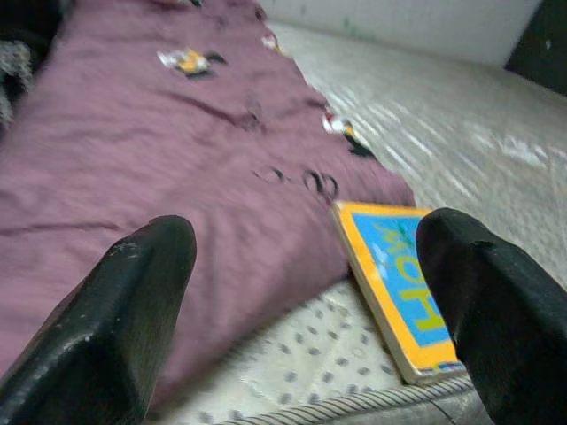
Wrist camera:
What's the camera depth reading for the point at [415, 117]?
Approx. 765 mm
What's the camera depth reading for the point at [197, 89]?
Approx. 563 mm
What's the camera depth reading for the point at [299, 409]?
Approx. 217 mm
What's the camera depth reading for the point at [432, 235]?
Approx. 94 mm
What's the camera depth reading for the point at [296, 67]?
Approx. 798 mm
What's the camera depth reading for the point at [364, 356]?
Approx. 258 mm
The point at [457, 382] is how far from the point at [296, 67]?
Approx. 705 mm
